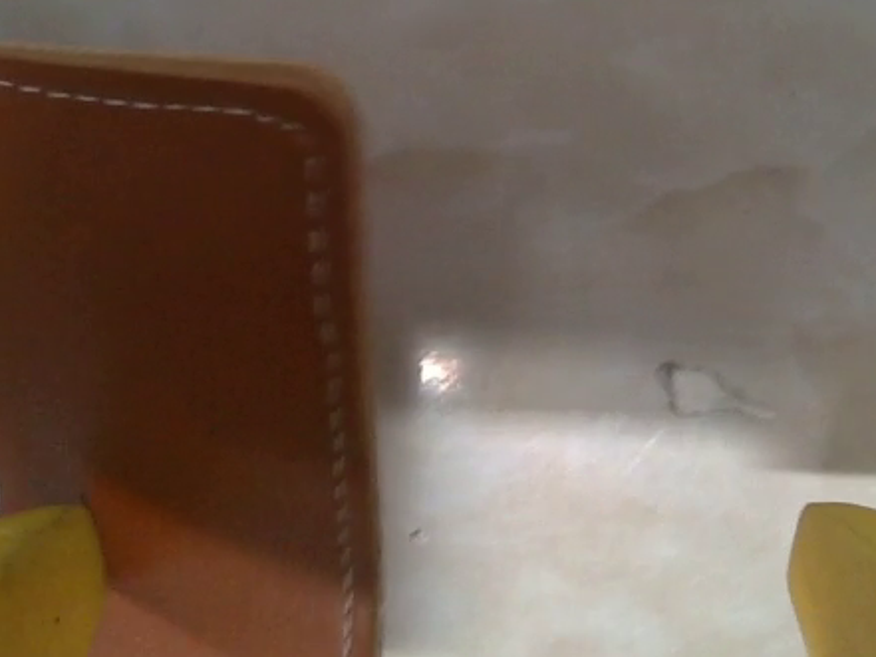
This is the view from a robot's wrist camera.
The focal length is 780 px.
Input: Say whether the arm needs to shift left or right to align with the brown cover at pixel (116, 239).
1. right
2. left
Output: 2
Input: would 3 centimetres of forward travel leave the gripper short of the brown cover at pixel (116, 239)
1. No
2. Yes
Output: 1
